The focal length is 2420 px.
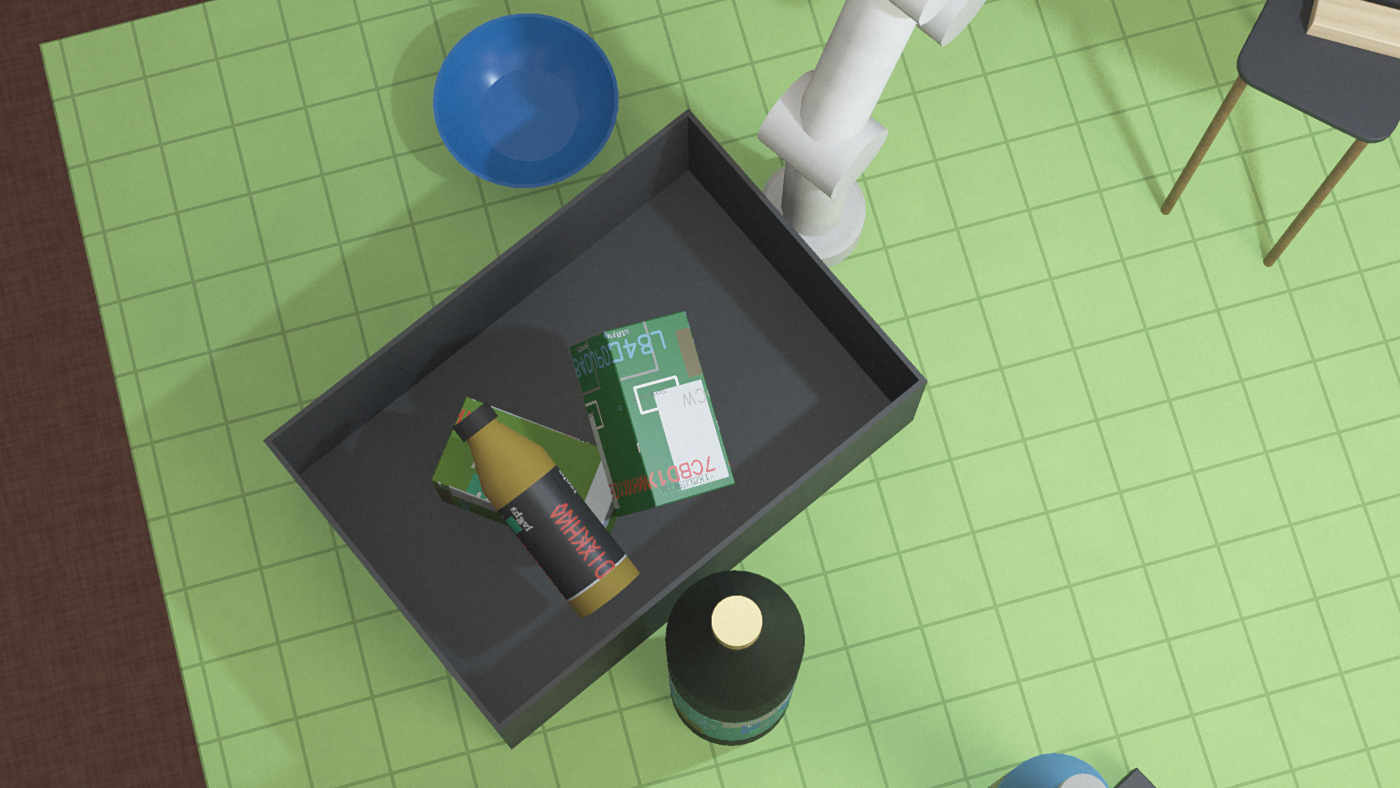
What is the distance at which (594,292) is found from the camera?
5.949 ft

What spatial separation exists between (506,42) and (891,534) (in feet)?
1.56

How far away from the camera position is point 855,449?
170.4cm

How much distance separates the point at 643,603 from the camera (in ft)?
5.76

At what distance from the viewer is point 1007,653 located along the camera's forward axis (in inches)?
68.94

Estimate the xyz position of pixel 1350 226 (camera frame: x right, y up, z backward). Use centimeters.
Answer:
(49.1, 12.6, -182.8)

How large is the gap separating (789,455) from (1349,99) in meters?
0.49

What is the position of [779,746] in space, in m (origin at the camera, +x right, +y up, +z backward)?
(0.057, -0.253, -1.735)

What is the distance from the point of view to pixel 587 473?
67.05 inches

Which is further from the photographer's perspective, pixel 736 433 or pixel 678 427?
pixel 736 433

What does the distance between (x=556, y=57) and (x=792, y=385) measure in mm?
312

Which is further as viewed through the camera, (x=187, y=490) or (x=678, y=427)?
(x=187, y=490)

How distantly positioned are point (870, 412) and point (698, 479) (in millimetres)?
197

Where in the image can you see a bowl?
(525,100)

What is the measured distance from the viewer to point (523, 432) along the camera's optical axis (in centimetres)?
171.0

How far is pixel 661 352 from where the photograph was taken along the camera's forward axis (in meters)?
1.65

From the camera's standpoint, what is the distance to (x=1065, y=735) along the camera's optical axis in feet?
5.70
